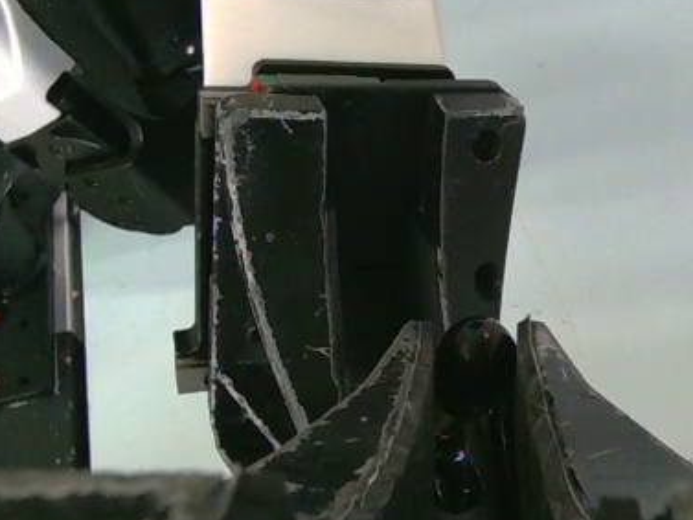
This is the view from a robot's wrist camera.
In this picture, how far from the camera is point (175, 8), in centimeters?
around 24.1cm
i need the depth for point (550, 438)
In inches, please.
around 3.5in
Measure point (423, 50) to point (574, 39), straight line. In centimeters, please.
around 50.4cm
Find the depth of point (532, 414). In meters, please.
around 0.099m
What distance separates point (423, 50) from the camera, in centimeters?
around 19.2cm
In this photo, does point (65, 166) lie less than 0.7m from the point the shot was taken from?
yes
